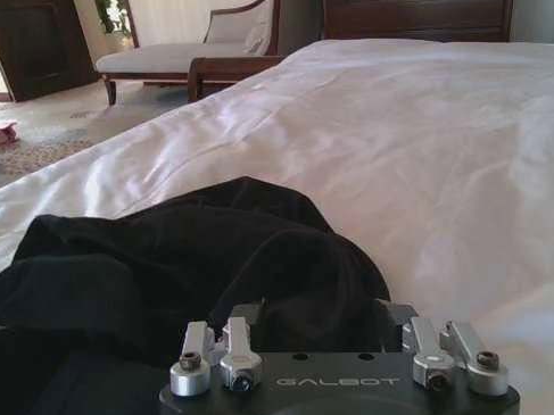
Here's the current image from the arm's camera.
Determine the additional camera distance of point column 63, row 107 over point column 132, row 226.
3564 mm

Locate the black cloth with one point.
column 181, row 266

